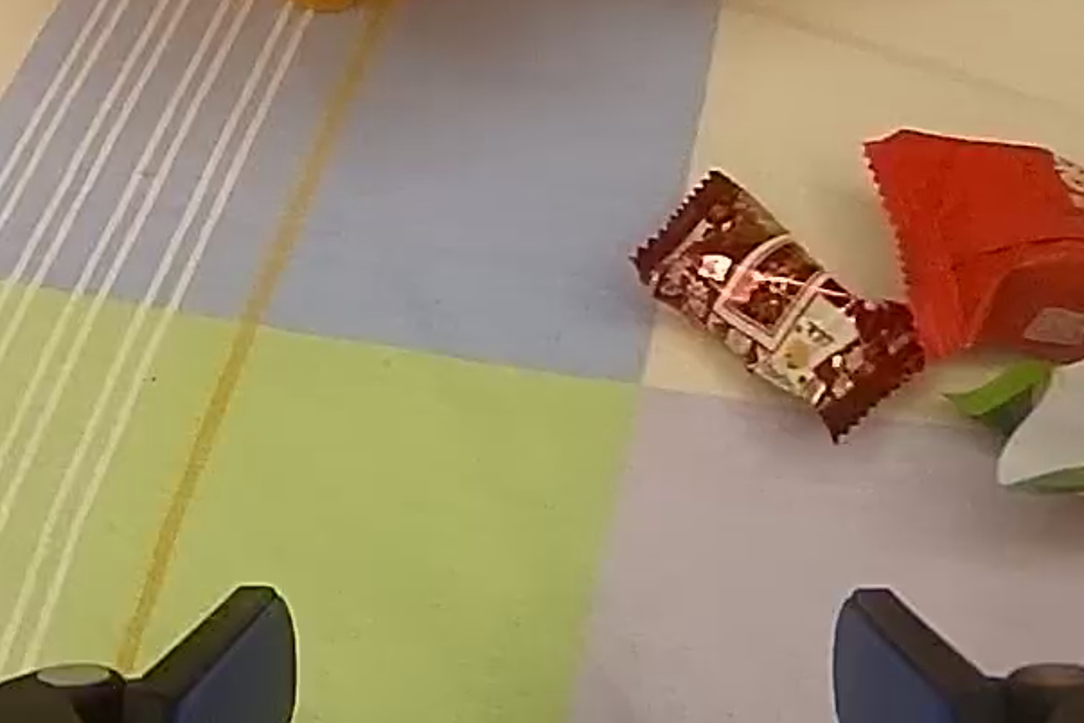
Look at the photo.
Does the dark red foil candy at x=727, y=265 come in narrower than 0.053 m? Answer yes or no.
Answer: Yes.
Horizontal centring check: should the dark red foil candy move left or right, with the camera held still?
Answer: Left.
